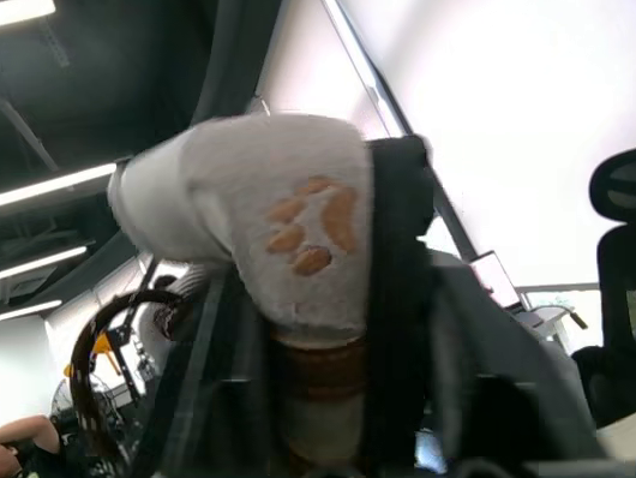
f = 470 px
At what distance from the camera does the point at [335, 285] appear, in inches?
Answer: ~2.8 inches
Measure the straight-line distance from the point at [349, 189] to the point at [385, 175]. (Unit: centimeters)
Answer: ~0.7 centimeters
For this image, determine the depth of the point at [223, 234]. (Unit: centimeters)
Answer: ~7.2 centimeters
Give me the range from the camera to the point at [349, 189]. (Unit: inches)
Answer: ~2.8 inches
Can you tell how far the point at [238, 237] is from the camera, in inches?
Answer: ~2.7 inches
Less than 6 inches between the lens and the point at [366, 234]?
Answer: yes
